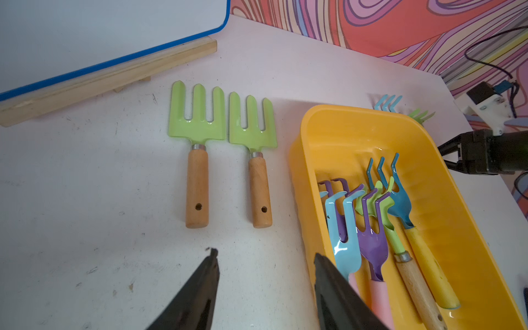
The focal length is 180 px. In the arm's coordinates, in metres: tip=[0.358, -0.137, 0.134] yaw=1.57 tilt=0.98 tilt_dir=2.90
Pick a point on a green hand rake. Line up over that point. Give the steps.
Green hand rake: pixel (200, 131)
Going straight down, the gripper lands at: (227, 264)
Offset right in the image ≈ -0.047 m
Offset up in the image ≈ 0.143 m
Image right, in the arm's axes = (cos(yaw), sin(yaw)) = (cos(1.57), sin(1.57)) = (0.001, 1.000)
Image up, in the arm's axes = (-sin(yaw), cos(yaw)) = (-1.000, 0.001)
Move = offset right × image right + offset up × image up = -0.047 × (0.001, 1.000) + 0.143 × (-1.000, 0.001) = (-0.143, -0.047) m
Target = tip + move = (0.358, -0.137) + (-0.143, -0.047) = (0.215, -0.184) m
Length of the move = √((-0.143)² + (-0.047)²) = 0.151 m
Lined up before the move (within 0.02 m)? 0.151 ≥ 0.02, so no
